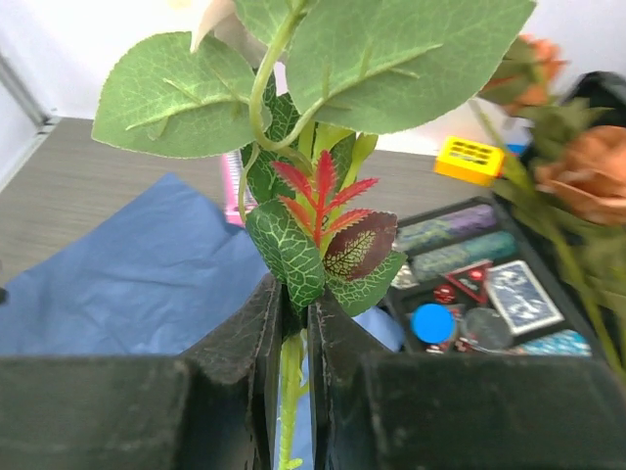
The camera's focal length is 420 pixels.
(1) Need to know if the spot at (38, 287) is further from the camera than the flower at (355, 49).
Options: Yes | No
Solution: Yes
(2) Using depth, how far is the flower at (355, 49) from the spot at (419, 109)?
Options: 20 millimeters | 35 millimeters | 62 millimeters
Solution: 20 millimeters
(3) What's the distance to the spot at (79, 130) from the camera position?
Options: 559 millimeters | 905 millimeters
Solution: 905 millimeters
